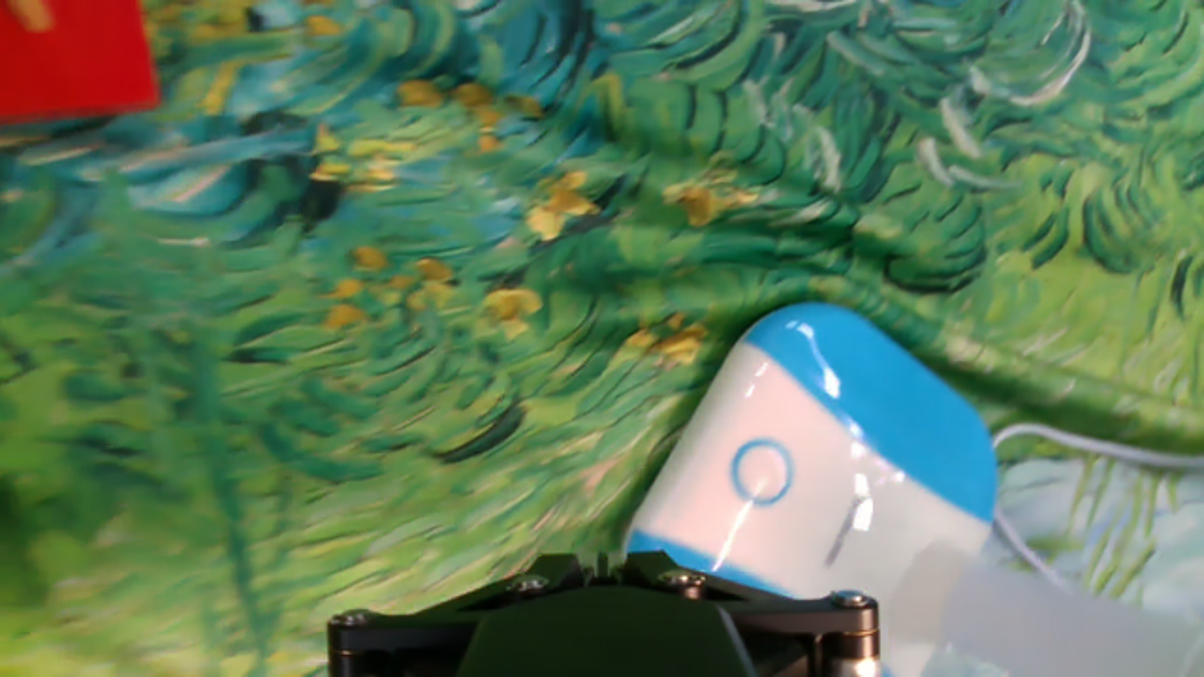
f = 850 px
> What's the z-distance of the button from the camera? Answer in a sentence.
The estimated depth of the button from the camera is 347 millimeters.
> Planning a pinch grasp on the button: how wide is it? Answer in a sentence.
The button is approximately 25 millimeters in width.
